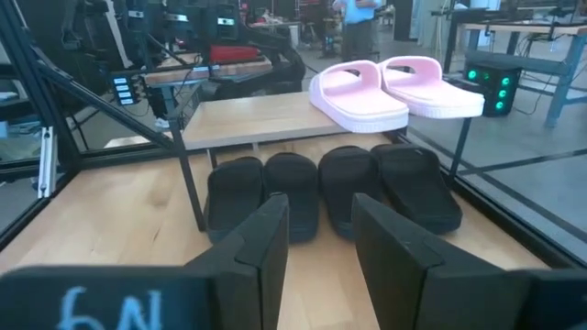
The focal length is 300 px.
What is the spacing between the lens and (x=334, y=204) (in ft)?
1.422

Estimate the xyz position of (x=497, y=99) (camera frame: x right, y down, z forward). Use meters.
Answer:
(1.959, -0.632, 2.818)

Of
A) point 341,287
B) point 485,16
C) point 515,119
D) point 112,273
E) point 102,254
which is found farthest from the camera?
point 485,16

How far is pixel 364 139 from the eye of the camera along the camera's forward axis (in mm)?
714

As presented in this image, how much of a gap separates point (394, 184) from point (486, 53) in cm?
346.5

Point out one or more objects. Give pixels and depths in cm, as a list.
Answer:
- shelf (248,115): 45.7 cm

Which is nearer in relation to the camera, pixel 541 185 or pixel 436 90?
pixel 436 90

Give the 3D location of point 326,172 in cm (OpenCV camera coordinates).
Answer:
(5.8, 1.3, 50.9)

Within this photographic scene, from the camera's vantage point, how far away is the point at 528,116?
109.85 inches

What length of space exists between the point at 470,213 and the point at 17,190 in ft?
2.857

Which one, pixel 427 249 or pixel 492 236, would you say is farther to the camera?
pixel 492 236

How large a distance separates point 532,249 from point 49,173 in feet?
2.679

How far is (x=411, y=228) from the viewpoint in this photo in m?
0.079

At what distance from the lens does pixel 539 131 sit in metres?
2.497

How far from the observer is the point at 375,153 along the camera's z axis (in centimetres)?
54.8

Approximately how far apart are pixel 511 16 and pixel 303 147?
3.718 m

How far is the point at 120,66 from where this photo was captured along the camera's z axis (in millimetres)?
2222

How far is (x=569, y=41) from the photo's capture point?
2555 millimetres
